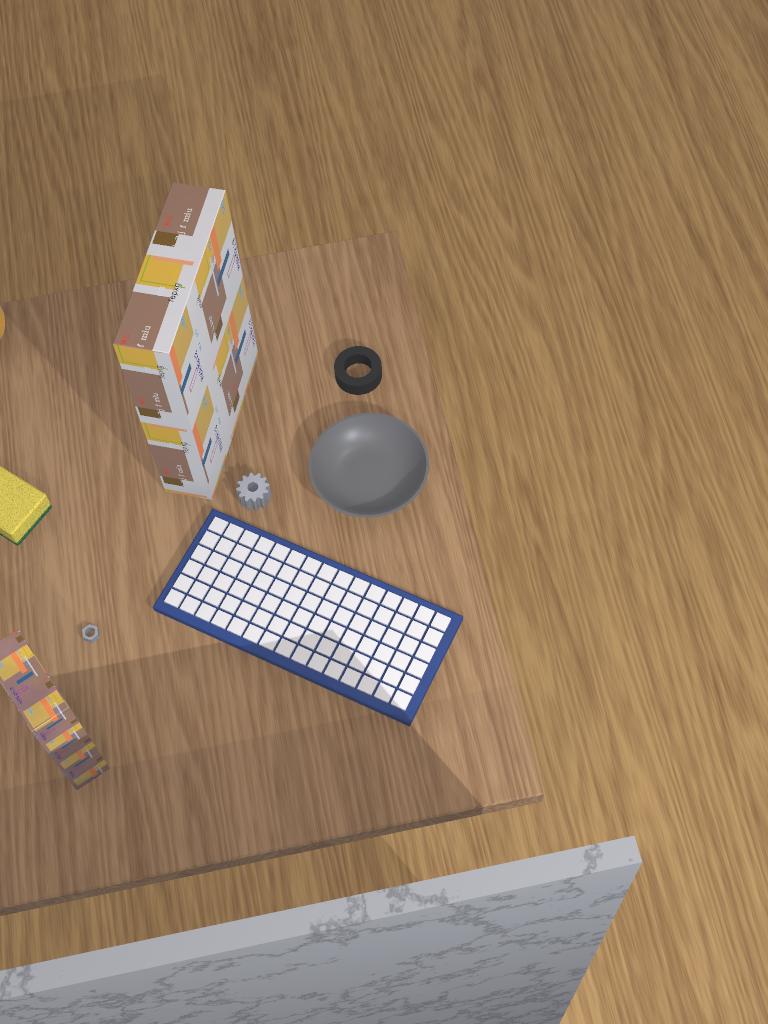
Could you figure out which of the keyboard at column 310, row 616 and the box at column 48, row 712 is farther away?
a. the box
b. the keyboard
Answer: b
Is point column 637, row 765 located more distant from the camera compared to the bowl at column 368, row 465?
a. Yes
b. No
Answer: a
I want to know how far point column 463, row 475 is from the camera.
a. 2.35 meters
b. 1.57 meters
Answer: a
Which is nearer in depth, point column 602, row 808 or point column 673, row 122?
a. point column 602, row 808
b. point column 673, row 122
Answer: a
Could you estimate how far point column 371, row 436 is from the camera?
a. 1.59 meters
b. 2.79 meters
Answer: a
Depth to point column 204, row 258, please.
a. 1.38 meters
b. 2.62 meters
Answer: a
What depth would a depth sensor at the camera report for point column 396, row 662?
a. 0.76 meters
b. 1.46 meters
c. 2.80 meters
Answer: b
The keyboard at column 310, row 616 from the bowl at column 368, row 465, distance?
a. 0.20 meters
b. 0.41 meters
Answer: a
